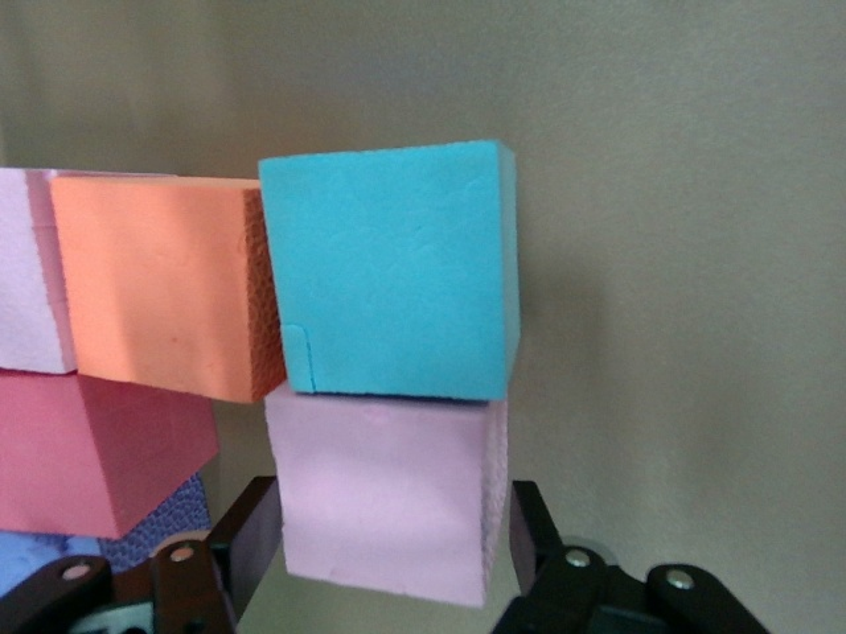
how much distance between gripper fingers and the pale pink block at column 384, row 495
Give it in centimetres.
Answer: 3.0 cm
